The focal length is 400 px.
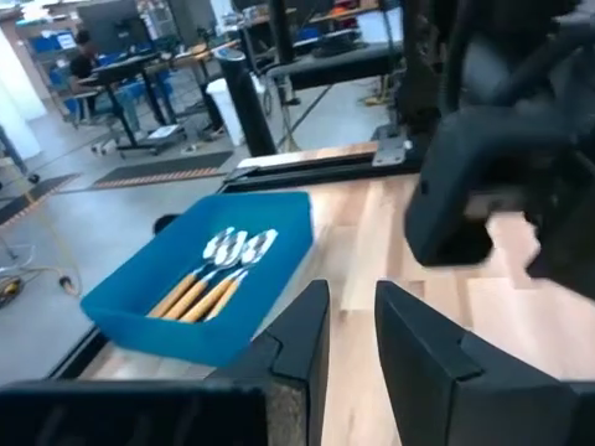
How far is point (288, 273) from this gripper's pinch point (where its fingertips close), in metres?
0.383

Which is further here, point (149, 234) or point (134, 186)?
point (134, 186)

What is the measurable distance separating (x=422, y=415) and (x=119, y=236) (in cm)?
309.1

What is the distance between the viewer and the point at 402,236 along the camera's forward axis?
1.687 feet

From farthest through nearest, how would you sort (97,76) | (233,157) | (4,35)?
(4,35)
(97,76)
(233,157)

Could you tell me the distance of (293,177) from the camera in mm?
733

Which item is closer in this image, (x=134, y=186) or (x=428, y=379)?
(x=428, y=379)

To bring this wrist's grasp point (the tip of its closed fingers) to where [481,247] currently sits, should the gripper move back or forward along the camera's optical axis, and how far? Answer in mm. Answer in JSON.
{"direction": "forward", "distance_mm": 54}

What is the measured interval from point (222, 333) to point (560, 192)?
0.308 metres

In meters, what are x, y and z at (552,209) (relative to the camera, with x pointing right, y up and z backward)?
(0.093, 0.005, -0.141)

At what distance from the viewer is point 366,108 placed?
3.959 m

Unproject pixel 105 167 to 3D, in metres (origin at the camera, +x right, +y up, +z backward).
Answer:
(-2.082, 0.601, -4.461)

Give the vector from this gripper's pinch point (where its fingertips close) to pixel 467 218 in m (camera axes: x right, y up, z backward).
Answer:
(0.048, 0.022, -0.038)

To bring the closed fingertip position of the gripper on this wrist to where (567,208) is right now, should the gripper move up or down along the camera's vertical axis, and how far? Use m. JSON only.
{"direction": "up", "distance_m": 0.025}

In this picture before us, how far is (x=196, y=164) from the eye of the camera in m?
3.833

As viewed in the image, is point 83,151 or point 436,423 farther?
point 83,151

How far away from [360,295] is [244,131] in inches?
67.39

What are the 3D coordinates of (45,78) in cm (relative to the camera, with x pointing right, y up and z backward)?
(-321.4, 184.4, -524.4)

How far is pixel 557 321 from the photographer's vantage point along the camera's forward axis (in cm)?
34.0

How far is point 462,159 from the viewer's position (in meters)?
0.123

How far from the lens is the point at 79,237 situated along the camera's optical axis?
9.974ft

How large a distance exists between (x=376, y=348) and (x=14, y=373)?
6.821 feet

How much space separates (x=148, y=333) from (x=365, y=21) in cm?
96.2

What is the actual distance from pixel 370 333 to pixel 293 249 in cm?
15.5

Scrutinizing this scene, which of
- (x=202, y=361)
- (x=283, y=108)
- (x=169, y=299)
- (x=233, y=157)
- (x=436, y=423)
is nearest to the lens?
(x=436, y=423)

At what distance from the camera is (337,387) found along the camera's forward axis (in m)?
0.343

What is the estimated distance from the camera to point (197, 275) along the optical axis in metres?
0.541
